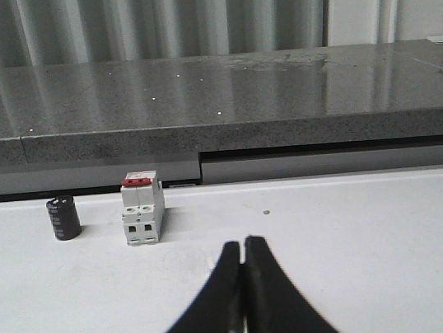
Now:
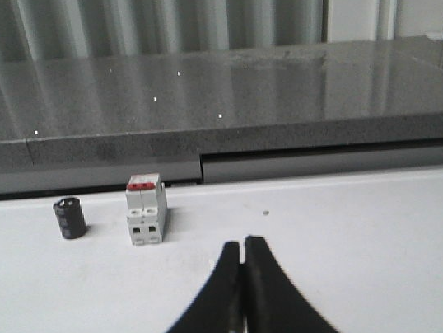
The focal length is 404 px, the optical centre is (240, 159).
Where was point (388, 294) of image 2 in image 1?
[395, 292]
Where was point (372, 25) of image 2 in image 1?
[373, 30]
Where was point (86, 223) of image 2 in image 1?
[81, 224]
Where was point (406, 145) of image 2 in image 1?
[410, 143]
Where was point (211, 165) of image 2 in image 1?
[210, 164]
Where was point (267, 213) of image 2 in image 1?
[267, 212]
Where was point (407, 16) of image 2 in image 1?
[408, 19]
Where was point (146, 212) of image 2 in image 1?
[142, 209]
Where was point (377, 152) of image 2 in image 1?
[380, 150]
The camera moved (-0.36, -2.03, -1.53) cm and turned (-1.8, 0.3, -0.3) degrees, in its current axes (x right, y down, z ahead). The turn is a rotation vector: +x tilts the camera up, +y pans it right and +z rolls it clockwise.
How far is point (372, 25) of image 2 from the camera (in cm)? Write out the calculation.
Same point in image 1: (373, 30)
Lens distortion: small
With the camera's turn undone = (373, 30) rotated by (1.8, -0.3, 0.3) degrees = (373, 17)
Shift in y = 17 − 25 = -8 px, too small to triangulate
Depth ≈ 107.9 cm
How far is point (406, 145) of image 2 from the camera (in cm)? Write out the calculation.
Same point in image 1: (410, 143)
Lens distortion: small
With the camera's turn undone = (410, 143) rotated by (1.8, -0.3, 0.3) degrees = (408, 131)
Shift in y = 131 − 145 = -14 px
Pixels from centre = 131 − 159 = -28 px
Depth = (focal length × move down − pixels from centre × move ahead) / shift = (404 × (-2.03) − (-28) × (-1.53)) / (-14) = (-820.12 − 42.84) / (-14) = -862.96 / (-14) = 61.6 cm
